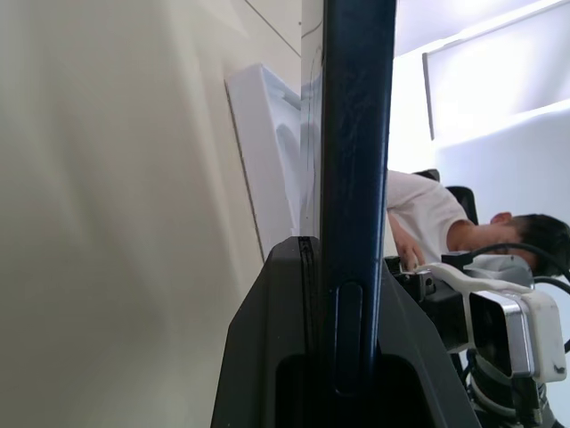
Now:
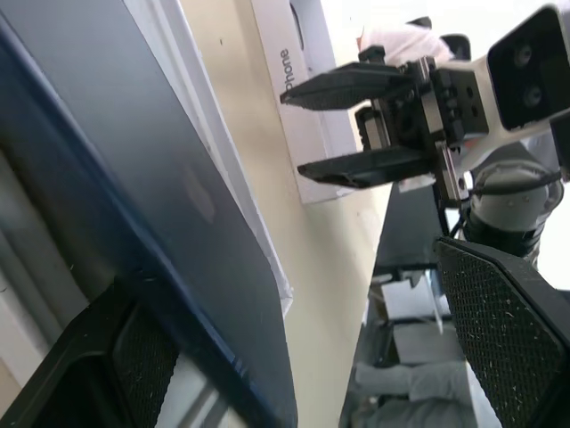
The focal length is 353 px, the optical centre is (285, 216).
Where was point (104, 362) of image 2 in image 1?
on the gripper
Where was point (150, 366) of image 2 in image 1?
on the gripper
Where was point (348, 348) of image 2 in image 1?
out of view
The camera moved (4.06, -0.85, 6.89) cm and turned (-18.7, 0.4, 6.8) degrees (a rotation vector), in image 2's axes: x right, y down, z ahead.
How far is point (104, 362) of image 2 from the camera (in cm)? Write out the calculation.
Same point in image 1: it moves with the camera, so can't triangulate
Depth by eye ≈ 5.8 cm
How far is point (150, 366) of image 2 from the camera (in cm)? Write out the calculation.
Same point in image 1: it moves with the camera, so can't triangulate
Depth by eye ≈ 6.7 cm
